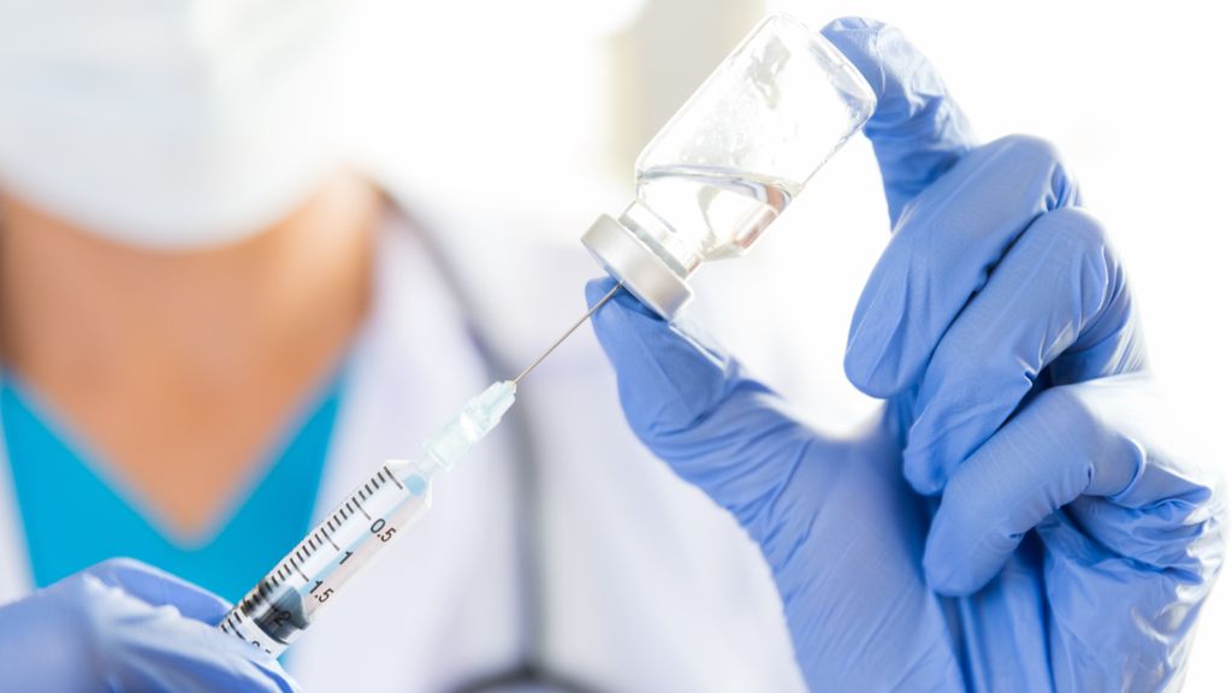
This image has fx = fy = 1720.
How far into the scene is pixel (1091, 409), counting from the camera? Give it in cm. Digits only.
27.8
How far into the scene is the vial metal cap, counting from the camera? Give it in cm. Digits only.
27.3
How far into the scene is the glass vial, counting from the camera? Give it in cm. Digits only.
27.7
How far into the scene is the needle, counting from the camera? Give it in cm. Digits only.
28.1
How far into the scene is pixel (1099, 545), counting from the camera? Give it in cm. Digits only.
29.6
How far into the scene is pixel (846, 533), counting from the camera? Give it in cm. Digits only.
30.1
depth from camera for pixel (943, 344)
Give it in cm. Digits only.
28.6
Calculate the distance from the vial metal cap at (637, 266) to the needle at (568, 333). Give it in cm. Digits only.
1.7
